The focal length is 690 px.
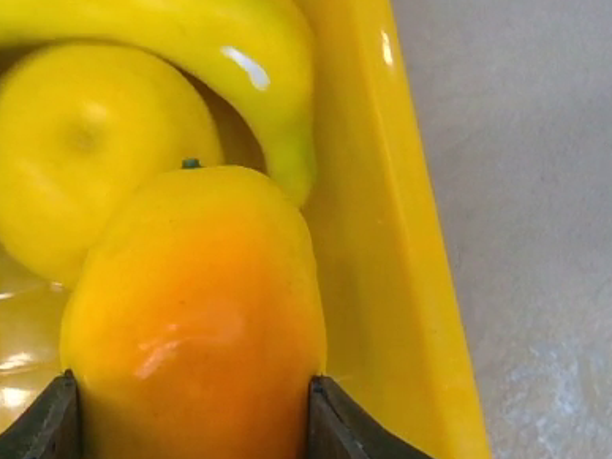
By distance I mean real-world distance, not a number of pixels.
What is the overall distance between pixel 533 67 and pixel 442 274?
116mm

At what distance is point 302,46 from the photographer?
0.680 feet

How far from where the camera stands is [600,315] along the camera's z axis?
10.47 inches

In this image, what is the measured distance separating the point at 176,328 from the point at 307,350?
0.029 meters

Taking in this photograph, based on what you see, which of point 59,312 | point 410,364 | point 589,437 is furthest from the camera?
point 589,437

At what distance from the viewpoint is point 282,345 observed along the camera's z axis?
0.132 metres

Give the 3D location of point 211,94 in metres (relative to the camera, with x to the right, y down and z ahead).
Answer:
(-0.031, -0.043, 0.223)

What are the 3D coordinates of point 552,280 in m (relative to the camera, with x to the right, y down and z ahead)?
(0.089, 0.019, 0.265)

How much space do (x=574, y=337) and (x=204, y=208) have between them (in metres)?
0.176

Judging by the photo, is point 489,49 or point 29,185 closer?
point 29,185

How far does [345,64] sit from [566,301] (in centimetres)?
12.5

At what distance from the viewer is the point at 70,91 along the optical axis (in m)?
0.181

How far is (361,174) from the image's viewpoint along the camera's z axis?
21.4cm

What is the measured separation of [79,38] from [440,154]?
0.136 metres

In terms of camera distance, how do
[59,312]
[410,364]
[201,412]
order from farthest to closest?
[59,312] → [410,364] → [201,412]

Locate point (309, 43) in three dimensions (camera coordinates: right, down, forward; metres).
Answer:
(0.000, -0.055, 0.212)

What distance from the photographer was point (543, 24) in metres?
0.276

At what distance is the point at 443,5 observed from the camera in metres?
0.272

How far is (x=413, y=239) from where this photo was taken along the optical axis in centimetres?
19.5

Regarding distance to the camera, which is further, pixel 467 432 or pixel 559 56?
pixel 559 56

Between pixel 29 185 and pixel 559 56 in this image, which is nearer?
pixel 29 185

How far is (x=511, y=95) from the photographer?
27.1 centimetres
